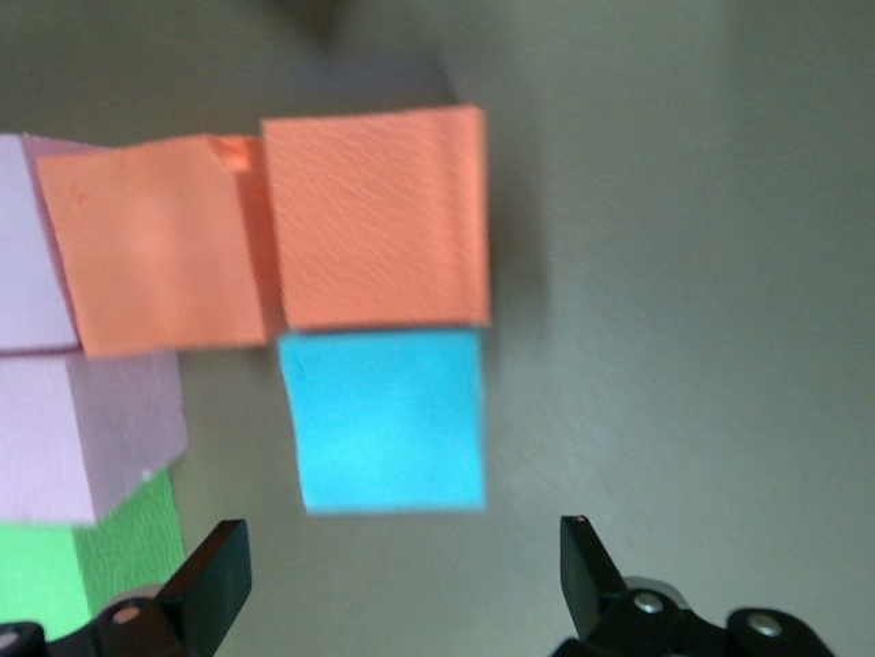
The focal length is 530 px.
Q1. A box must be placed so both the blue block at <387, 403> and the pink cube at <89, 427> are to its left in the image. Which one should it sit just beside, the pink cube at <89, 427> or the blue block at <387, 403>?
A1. the blue block

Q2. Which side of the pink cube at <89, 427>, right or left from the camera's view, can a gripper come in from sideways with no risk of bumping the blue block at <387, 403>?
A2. left

